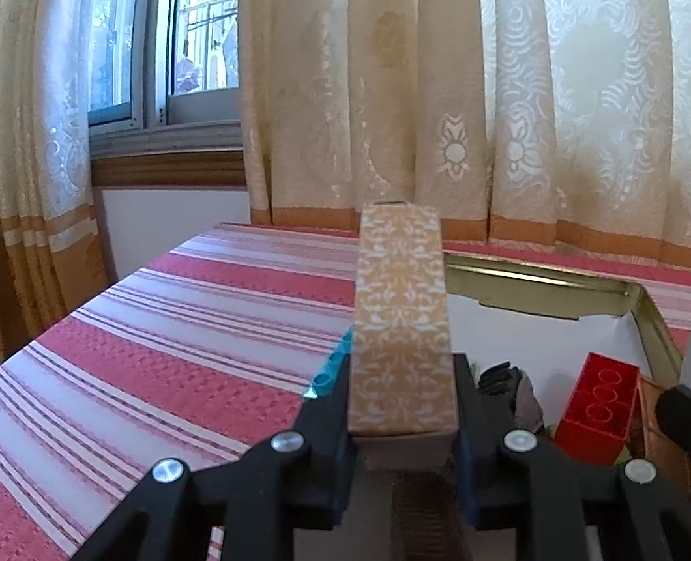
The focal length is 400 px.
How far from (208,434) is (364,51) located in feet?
1.397

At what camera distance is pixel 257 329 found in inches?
12.85

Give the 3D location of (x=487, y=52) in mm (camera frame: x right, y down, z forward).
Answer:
(160, -270, 392)

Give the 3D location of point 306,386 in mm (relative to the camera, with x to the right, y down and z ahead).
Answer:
(-28, 71, 262)

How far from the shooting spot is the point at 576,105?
393 mm

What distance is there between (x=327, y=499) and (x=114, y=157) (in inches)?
32.62

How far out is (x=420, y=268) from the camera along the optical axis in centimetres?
11.2

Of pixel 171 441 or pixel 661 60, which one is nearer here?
pixel 171 441

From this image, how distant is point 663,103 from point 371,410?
489mm

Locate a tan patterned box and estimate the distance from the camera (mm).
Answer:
[403, 322], 101 mm

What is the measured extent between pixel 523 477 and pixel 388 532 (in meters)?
0.115

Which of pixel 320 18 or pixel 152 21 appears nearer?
pixel 320 18

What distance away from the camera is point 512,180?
436 millimetres

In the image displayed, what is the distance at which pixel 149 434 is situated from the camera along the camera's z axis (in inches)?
8.42

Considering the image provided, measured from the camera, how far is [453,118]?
16.91 inches

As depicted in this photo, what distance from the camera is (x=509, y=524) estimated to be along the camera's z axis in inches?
2.52

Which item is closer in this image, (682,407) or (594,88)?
(682,407)

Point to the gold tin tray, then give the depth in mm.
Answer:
(654, 322), 225 mm

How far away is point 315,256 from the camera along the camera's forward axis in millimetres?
467
